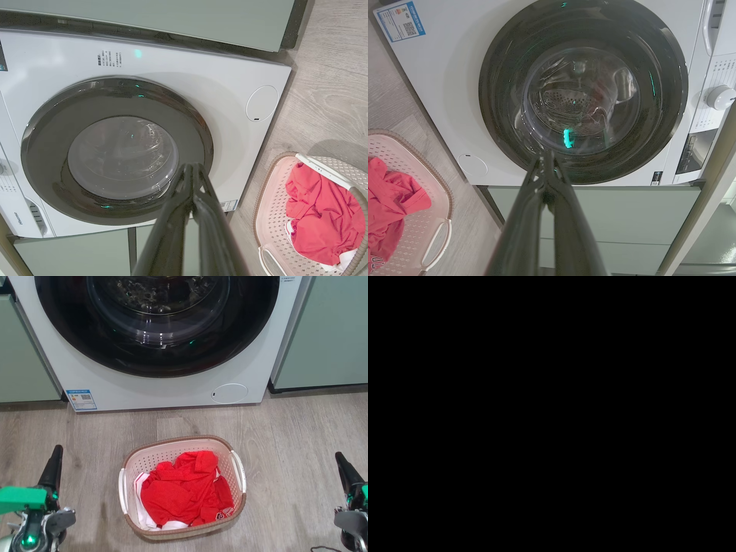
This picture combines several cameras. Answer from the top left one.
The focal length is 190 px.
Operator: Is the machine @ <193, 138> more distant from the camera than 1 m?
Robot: No.
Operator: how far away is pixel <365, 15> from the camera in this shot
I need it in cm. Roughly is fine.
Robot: 36
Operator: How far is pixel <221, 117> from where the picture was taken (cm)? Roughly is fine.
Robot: 54
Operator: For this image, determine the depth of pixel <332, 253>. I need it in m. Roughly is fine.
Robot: 0.37
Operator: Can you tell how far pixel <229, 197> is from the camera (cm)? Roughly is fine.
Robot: 76
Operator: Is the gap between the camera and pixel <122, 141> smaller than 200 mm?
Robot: No.
